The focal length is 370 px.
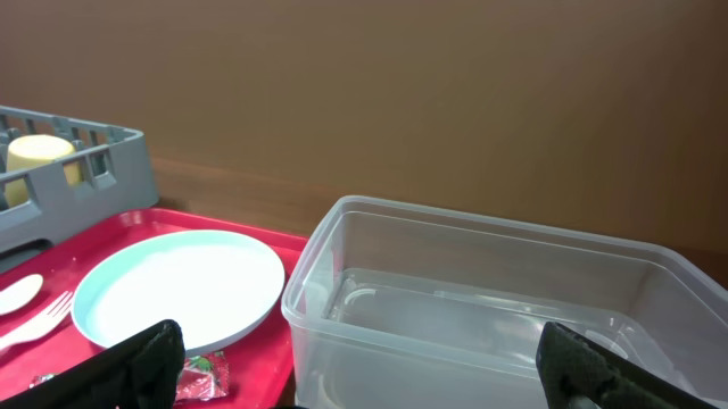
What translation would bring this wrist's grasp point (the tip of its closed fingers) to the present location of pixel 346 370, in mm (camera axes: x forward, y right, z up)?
(150, -9, -77)

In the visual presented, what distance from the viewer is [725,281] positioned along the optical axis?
0.496 meters

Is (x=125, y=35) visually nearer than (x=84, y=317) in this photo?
No

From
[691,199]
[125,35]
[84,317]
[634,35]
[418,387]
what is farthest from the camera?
[125,35]

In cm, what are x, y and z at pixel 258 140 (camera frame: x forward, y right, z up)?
(64.0, -17.7, 11.0)

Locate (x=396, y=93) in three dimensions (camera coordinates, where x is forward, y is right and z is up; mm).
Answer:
(561, 54, 167)

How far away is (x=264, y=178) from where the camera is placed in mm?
650

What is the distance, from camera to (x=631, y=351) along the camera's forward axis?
1.136 feet

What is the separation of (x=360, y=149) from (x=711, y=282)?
452mm

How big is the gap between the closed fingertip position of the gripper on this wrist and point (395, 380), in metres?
0.164

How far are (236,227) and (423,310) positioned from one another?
248mm

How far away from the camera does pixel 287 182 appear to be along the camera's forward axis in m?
0.644

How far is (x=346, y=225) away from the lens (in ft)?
1.220

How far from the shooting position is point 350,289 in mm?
393

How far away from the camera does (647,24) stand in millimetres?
466

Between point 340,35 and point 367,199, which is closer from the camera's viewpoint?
point 367,199

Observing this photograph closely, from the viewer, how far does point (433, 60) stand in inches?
20.94

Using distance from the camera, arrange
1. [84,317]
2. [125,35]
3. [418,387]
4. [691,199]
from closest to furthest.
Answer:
[418,387] → [84,317] → [691,199] → [125,35]

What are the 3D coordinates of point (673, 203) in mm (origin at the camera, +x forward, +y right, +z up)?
(551, 473, -1)

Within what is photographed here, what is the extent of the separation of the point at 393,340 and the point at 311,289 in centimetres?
9.1

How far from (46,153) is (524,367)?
0.490 m

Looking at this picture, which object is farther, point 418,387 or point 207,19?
point 207,19

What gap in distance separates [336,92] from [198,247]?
31.0 cm

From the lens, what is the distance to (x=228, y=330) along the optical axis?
1.056 ft

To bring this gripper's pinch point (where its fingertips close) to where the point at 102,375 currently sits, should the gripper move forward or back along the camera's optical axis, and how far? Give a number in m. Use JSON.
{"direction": "back", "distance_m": 0.029}

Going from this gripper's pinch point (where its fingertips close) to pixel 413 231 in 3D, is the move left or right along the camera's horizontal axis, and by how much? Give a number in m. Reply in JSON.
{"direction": "right", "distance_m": 0.053}

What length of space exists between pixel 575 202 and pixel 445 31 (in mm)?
332
